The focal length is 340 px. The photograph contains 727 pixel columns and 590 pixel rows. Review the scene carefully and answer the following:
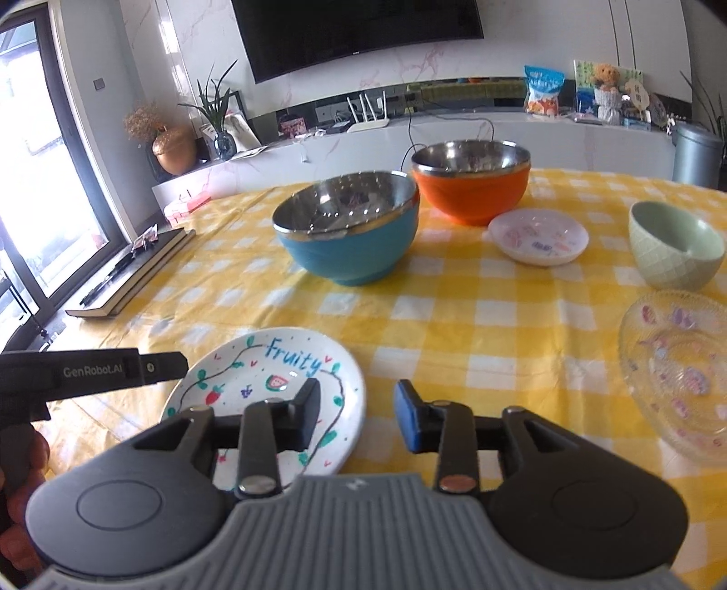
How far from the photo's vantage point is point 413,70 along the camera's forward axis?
1406mm

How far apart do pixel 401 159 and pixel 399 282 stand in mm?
1389

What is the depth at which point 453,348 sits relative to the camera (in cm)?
22.4

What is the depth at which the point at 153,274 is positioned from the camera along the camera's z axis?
17.62 inches

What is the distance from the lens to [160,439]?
6.9cm

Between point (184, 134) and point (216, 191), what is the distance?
1.750ft

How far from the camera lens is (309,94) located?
1642mm

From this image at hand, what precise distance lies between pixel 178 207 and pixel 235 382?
2.00 meters

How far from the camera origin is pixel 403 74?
143.4 centimetres

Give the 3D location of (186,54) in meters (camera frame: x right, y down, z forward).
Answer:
(-1.137, -1.666, 1.559)

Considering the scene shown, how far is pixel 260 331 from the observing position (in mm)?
259

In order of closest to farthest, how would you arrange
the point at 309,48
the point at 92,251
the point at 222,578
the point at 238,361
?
1. the point at 222,578
2. the point at 238,361
3. the point at 309,48
4. the point at 92,251

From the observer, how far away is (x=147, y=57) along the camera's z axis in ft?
5.31

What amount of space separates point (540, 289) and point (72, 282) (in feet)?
9.22

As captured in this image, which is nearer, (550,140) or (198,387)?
(198,387)

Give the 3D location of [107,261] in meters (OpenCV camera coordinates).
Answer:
(-1.919, -0.344, 2.063)

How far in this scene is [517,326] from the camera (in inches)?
8.85

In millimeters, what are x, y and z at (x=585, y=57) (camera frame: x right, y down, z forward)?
(1104, -1213, 1026)

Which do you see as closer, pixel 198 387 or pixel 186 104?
pixel 198 387

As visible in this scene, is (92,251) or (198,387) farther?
(92,251)

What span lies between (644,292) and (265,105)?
6.938 feet

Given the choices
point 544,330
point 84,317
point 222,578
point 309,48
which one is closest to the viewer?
point 222,578

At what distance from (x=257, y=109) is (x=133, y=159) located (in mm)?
1100
